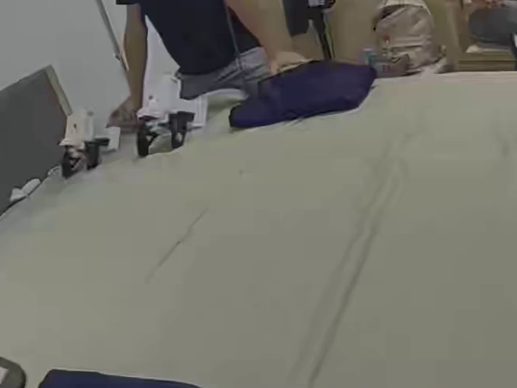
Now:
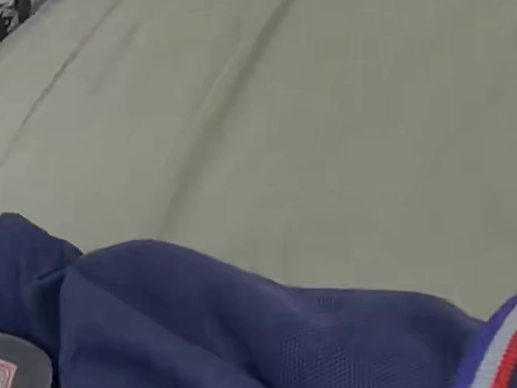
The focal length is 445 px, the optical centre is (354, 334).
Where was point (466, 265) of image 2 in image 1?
out of view
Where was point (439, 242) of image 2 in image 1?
out of view
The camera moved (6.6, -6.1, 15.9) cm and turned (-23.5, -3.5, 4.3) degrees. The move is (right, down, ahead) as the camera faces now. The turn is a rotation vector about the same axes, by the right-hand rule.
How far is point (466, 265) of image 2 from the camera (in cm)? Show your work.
In image 1: out of view, so can't triangulate
Estimated depth ≈ 12.4 cm
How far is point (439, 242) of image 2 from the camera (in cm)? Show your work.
In image 1: out of view, so can't triangulate
Estimated depth ≈ 12.9 cm
